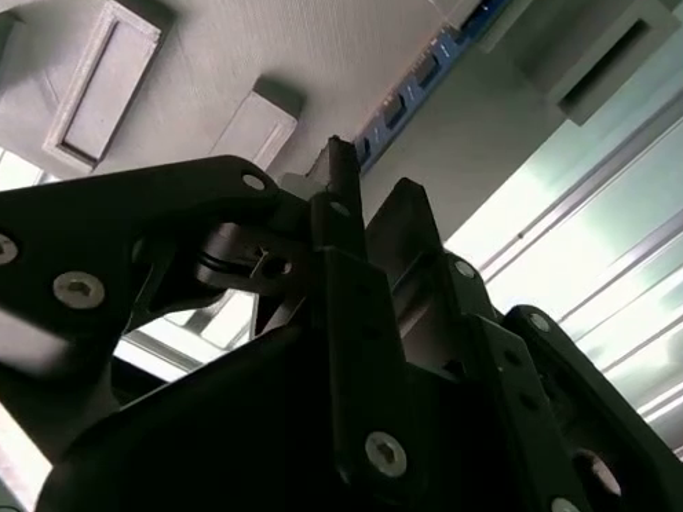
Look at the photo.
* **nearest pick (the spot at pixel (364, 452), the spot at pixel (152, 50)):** the spot at pixel (364, 452)
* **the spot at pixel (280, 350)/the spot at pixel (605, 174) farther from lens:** the spot at pixel (605, 174)
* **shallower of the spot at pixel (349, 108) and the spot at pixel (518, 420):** the spot at pixel (518, 420)
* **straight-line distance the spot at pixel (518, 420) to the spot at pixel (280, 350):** 36 mm
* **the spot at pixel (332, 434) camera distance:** 65 mm
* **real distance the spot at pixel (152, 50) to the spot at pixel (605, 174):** 159 mm
